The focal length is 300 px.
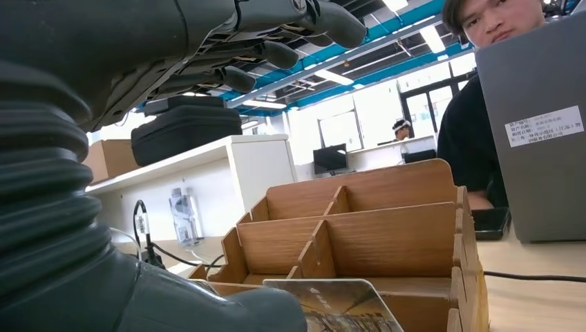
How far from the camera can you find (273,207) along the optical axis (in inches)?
13.47

